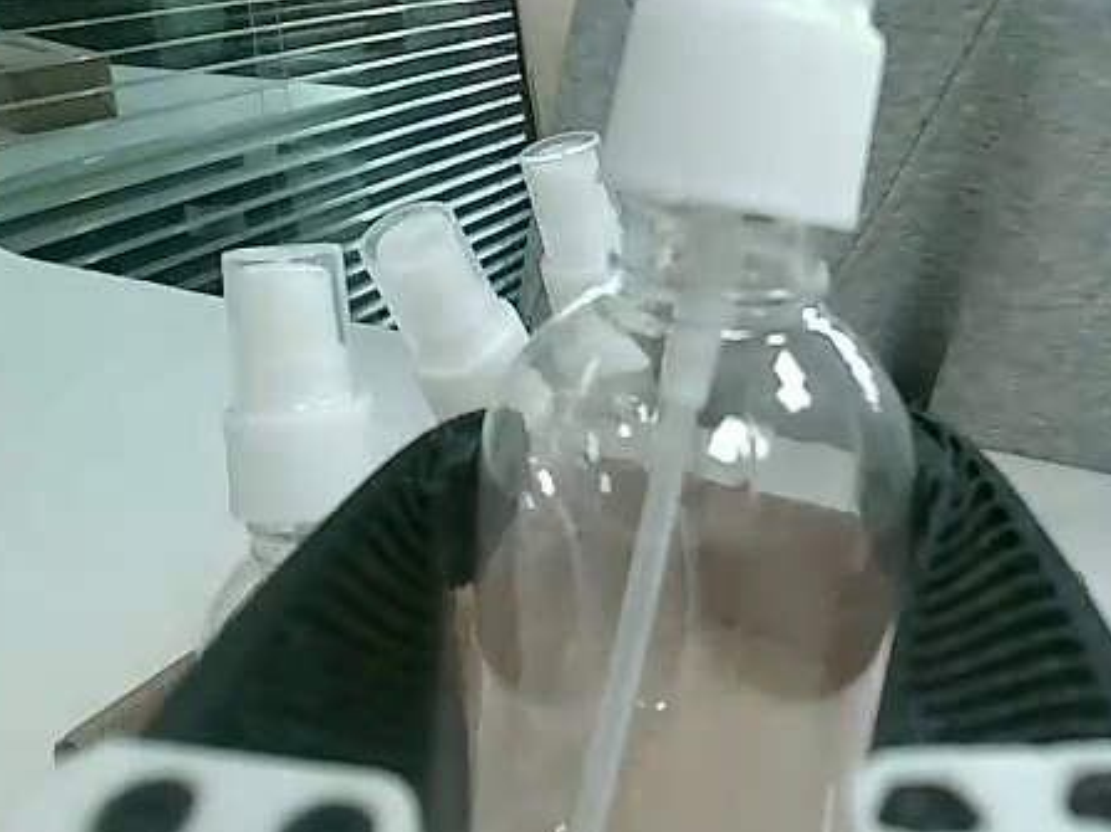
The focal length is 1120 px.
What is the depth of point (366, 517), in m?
0.106
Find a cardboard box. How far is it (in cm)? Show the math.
Position in the image: (26, 83)
Edges: (23, 36), (23, 132)
Size in pixels = 132 − 36 = 96 px
Real size ≈ 7.5 cm
Distance from the camera = focal length × real size / size in pixels = 1120 × 7.5 / 96 = 87.5 cm
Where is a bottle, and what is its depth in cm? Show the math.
Position in the image: (297, 423)
Edges: (227, 440), (371, 446)
Size in pixels = √((371 − 227)² + (446 − 440)²) = 144 px
Real size ≈ 2.1 cm
Distance from the camera = focal length × real size / size in pixels = 1120 × 2.1 / 144 = 16.3 cm
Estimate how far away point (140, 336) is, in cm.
53.8
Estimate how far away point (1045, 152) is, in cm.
34.4
